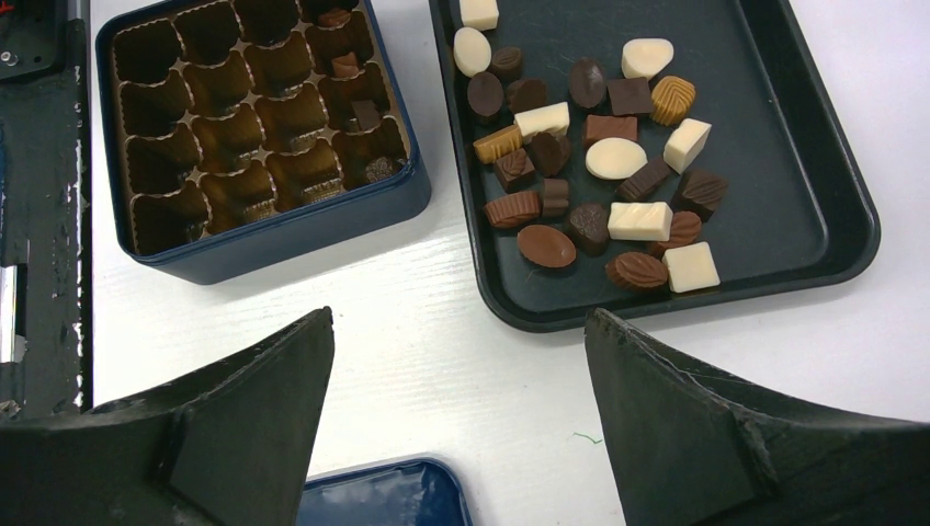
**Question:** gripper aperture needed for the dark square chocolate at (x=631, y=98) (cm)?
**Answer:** 2.8 cm

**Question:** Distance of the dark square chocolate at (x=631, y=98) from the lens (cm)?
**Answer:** 31.7 cm

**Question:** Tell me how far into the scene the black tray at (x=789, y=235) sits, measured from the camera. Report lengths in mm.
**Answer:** 303 mm

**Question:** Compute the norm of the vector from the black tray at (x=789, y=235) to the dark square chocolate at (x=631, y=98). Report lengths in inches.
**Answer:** 5.3 in

